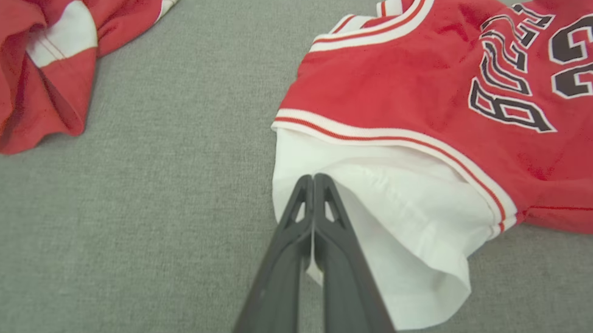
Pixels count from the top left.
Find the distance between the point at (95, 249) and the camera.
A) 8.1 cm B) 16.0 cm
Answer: B
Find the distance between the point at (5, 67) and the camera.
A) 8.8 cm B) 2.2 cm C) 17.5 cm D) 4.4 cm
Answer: C
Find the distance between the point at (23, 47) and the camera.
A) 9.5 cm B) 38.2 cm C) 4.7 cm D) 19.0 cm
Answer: D
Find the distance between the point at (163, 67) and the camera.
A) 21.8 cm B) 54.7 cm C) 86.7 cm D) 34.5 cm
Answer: A
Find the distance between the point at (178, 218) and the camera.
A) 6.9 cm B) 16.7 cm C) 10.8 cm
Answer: B
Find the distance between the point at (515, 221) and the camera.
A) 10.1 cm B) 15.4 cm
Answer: B
